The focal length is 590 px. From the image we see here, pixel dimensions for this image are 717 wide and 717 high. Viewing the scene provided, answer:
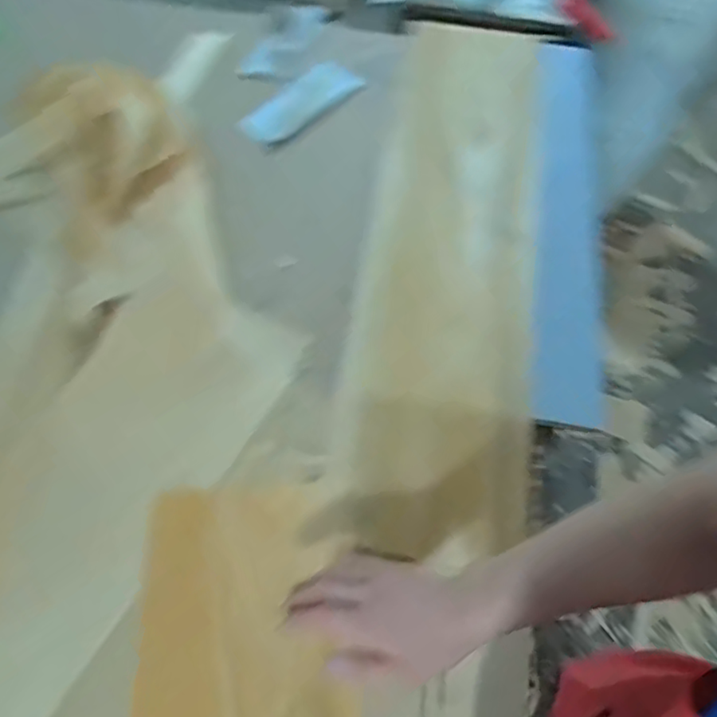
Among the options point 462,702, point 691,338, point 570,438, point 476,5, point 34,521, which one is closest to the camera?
point 462,702

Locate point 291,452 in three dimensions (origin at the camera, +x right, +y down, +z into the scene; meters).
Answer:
(-0.084, 0.119, 0.740)

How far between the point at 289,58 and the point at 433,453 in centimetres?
82.0

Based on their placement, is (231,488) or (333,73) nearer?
(231,488)

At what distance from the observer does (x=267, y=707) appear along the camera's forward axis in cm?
60.3

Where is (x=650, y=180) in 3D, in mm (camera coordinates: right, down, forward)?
(905, -552, 1825)

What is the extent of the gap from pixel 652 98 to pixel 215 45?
3.924 ft

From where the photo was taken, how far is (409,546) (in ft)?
2.300

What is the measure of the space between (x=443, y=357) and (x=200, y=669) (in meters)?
0.450

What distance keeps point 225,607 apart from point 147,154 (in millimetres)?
658

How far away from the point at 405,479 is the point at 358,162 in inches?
19.68

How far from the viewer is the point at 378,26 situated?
1085 millimetres

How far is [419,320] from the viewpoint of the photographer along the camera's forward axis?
0.775 m

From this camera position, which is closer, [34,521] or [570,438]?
[34,521]

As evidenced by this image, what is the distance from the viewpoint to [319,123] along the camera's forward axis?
3.410 ft

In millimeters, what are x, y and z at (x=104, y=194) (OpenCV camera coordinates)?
(-374, -241, 868)

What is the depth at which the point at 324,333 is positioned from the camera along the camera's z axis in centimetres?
82.3

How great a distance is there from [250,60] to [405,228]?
579 mm

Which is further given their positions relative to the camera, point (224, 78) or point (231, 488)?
point (224, 78)

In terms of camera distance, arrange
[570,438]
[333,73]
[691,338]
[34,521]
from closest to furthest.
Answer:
1. [34,521]
2. [333,73]
3. [570,438]
4. [691,338]

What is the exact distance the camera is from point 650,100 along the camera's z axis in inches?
64.36

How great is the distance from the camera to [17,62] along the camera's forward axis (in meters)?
1.410

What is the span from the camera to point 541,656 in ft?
2.005
